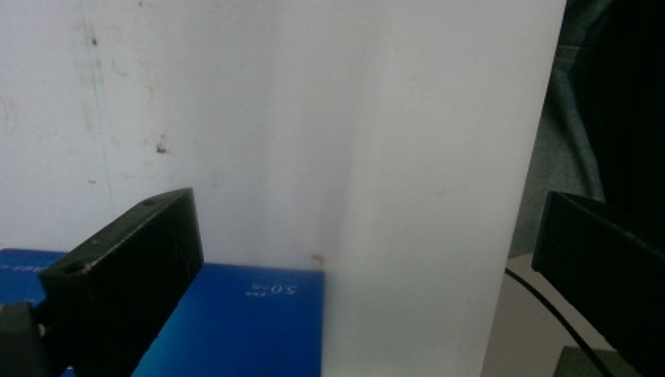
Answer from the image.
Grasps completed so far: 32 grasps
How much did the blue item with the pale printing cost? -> I can't tell its price from the photo.
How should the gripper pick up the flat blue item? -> Line the jaws up with its edges and close them gently so the printed surface isn't scratched or bent.
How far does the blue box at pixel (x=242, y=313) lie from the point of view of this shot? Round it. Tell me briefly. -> Along the camera's viewing axis, the blue box at pixel (x=242, y=313) is 0.21 m out.
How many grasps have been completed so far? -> So far, 32 grasps have been completed.
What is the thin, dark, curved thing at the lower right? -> A black cable
